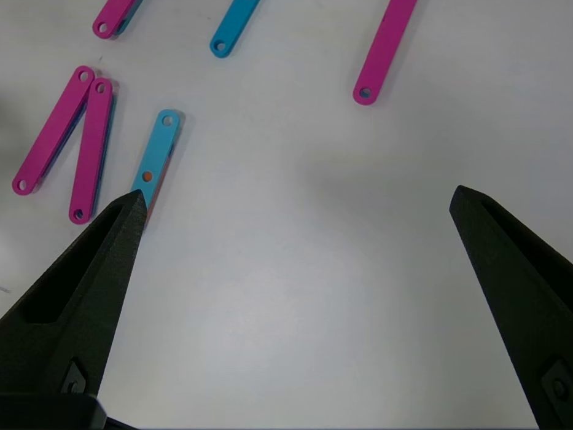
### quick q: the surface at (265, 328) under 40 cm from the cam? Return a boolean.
true

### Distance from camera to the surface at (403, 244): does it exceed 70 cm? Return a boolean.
false

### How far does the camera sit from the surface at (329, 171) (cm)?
33.0 cm

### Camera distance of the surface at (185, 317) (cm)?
33.5 cm

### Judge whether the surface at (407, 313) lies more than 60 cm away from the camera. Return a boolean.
false

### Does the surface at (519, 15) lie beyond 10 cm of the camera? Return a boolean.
true

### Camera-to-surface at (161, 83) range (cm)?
34.7 cm

